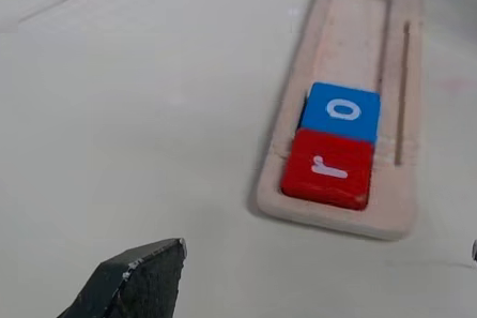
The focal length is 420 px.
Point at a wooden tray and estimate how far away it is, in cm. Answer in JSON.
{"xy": [362, 44], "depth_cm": 21.0}
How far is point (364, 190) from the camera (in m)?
0.15
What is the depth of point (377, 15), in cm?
22.5
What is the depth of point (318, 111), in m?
0.17
